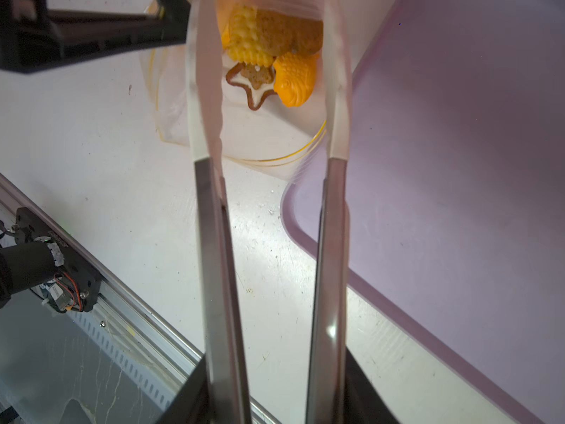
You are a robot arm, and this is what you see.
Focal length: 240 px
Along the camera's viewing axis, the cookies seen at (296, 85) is 7 inches out.
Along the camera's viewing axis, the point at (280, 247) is 10 inches out.
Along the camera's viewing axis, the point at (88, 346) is 15 inches out.
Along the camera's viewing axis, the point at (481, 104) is 7 inches out.
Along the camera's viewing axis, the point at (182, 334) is 12 inches out.
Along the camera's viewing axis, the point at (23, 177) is 15 inches out.
